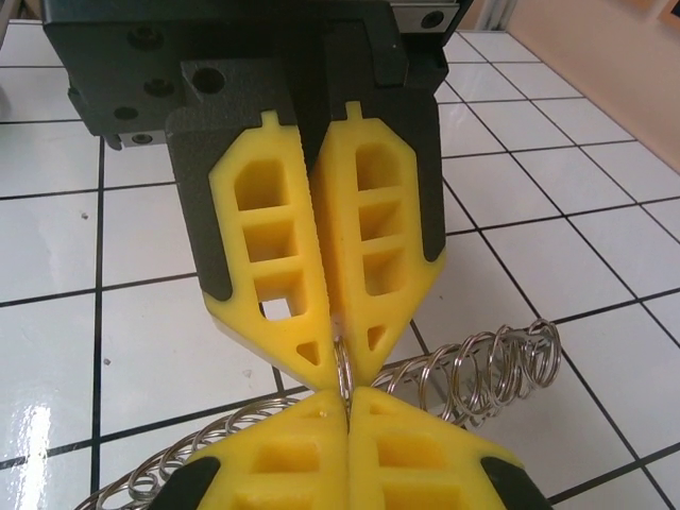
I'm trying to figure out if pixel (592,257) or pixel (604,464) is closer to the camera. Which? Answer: pixel (604,464)
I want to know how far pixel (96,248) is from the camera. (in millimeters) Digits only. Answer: 297
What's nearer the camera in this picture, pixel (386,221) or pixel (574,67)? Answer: pixel (386,221)
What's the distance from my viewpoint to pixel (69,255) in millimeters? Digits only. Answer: 289
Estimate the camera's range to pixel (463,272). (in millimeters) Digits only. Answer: 335
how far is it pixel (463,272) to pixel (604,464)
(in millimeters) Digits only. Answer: 154
